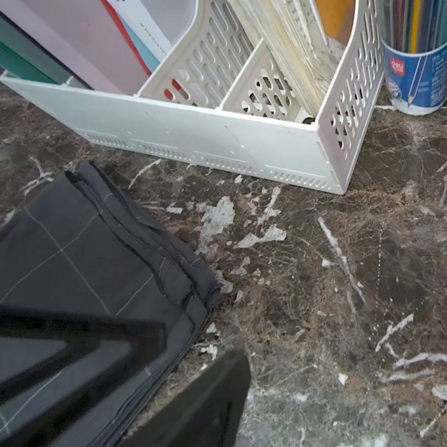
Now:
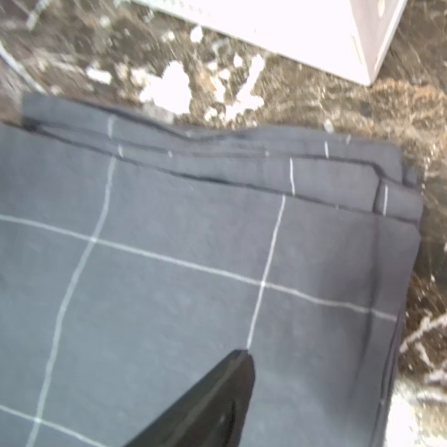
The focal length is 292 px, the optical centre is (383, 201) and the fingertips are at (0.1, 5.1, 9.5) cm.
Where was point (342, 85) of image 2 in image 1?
[327, 196]
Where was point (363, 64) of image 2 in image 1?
[338, 184]
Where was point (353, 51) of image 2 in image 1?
[332, 178]
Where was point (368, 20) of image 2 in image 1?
[338, 161]
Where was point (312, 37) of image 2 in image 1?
[309, 173]
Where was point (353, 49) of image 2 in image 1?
[331, 177]
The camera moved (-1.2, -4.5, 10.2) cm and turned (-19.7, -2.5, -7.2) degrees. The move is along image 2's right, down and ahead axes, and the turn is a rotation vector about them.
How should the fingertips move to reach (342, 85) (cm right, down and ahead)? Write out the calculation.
Same point in image 1: (327, 196)
Lens distortion: small
Corrected for the turn = (327, 196) rotated by (19.7, 2.5, 7.2) degrees = (344, 85)
Parallax in x = 344 − 342 = 2 px, too small to triangulate
Estimated depth ≈ 16.7 cm
Right of the camera ≈ -2.4 cm
Down from the camera ≈ -6.2 cm
From the fingertips = (right, down, depth) − fingertips = (-2.4, -6.2, 16.7) − (0.1, 5.1, 9.5) = (-2.5, -11.3, 7.2) cm
Between the fingers? no
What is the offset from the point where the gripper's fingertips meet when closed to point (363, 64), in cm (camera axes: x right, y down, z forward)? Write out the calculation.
Same point in image 1: (338, 184)
Lens distortion: small
Corrected for the turn = (338, 184) rotated by (19.7, 2.5, 7.2) degrees = (357, 72)
Parallax in y = 72 − 64 = 8 px, too small to triangulate
Estimated depth ≈ 14.7 cm
Right of the camera ≈ -1.0 cm
Down from the camera ≈ -6.4 cm
From the fingertips = (right, down, depth) − fingertips = (-1.0, -6.4, 14.7) − (0.1, 5.1, 9.5) = (-1.1, -11.5, 5.2) cm
Between the fingers? no
